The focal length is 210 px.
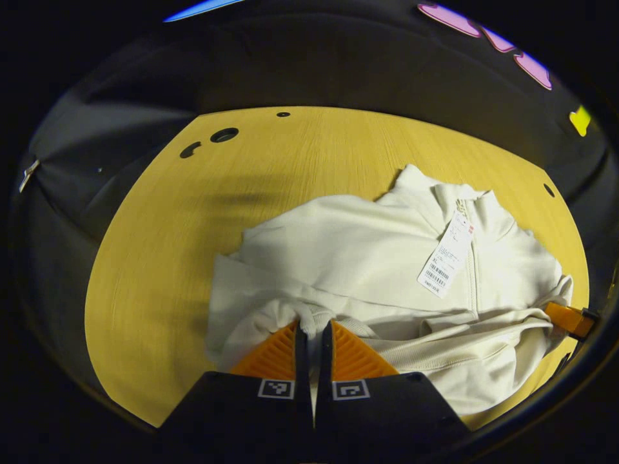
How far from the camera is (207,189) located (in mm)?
250

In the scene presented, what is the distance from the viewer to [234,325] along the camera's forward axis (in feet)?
0.461

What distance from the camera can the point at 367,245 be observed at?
19.0 centimetres

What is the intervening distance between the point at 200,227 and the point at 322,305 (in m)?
0.170

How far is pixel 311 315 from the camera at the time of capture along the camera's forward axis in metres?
0.130

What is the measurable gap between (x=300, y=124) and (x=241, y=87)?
176 mm

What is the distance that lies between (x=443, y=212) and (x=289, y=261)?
7.74 inches

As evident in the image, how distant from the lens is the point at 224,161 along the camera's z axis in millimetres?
279

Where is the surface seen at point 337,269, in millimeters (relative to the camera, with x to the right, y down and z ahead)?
(25, 38, 178)

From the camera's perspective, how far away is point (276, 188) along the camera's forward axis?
24.6cm

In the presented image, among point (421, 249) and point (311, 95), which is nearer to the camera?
point (421, 249)

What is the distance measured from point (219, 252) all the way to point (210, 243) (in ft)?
0.057

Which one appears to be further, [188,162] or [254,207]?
[188,162]

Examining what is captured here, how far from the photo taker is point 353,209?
0.217 metres

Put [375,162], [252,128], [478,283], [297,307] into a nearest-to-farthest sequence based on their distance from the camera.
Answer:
[297,307], [478,283], [375,162], [252,128]

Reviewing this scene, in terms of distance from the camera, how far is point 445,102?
280mm

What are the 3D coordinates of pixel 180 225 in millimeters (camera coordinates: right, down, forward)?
(-161, -10, 223)

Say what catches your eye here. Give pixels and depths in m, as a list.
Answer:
- cream garment (355,258): 0.183 m
- wooden table (162,245): 0.209 m
- paper tag (448,257): 0.186 m
